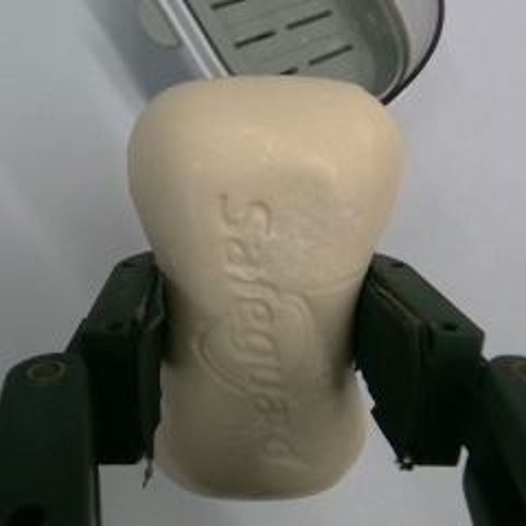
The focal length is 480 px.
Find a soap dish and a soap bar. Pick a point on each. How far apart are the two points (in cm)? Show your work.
Soap dish: at (362, 42), depth ~ 21.4 cm
Soap bar: at (266, 154), depth ~ 7.5 cm
Gap in the image plane ~ 10.0 cm
Depth gap = 21.4 - 7.5 = 13.9 cm
Distance = sqrt(gap in the image plane**2 + depth gap**2) = sqrt(10.0**2 + 13.9**2) = 17.1 cm
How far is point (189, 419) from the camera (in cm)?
9.2
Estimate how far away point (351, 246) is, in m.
0.08
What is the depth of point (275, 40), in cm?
20.8
